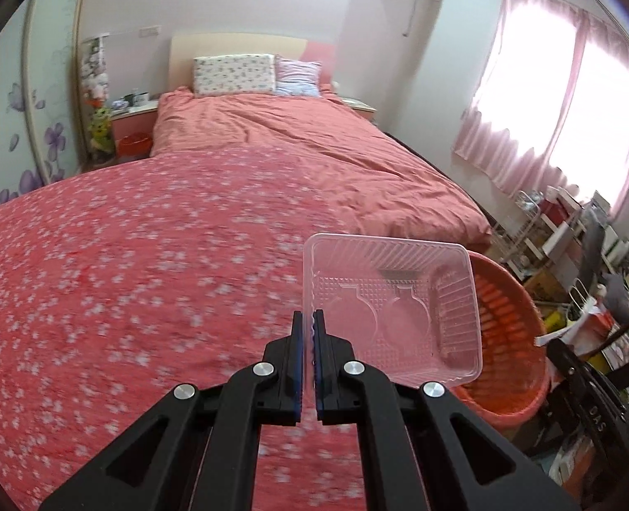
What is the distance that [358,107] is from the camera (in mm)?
2144

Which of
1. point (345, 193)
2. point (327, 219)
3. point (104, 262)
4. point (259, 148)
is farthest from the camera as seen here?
point (345, 193)

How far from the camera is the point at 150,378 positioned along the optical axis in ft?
0.48

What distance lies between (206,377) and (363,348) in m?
0.12

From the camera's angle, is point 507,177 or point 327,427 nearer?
point 327,427

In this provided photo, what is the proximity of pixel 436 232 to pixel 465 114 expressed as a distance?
196.4 centimetres

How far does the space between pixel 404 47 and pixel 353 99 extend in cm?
99.5

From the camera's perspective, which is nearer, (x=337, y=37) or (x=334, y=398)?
(x=334, y=398)

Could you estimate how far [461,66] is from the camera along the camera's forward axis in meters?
1.77

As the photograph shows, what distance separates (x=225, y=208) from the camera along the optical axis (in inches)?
11.74

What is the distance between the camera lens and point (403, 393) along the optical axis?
0.227 feet

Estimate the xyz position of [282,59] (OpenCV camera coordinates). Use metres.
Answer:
(-0.263, -1.684, 1.707)

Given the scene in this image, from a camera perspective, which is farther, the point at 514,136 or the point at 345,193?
the point at 514,136

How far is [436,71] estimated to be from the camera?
204.9 centimetres

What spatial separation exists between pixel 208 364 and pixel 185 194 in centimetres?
23.0

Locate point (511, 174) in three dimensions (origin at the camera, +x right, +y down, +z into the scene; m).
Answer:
(1.719, -0.702, 1.659)

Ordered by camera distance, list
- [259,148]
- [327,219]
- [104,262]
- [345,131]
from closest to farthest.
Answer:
[104,262], [327,219], [259,148], [345,131]

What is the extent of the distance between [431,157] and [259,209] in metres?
2.80

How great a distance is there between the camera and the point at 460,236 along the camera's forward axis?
952mm

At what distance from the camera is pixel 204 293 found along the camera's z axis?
0.697 ft

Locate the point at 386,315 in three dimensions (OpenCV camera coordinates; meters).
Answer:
(0.043, 0.035, 0.144)

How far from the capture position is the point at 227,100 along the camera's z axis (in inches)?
58.53

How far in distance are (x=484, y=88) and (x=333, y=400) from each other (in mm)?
2789
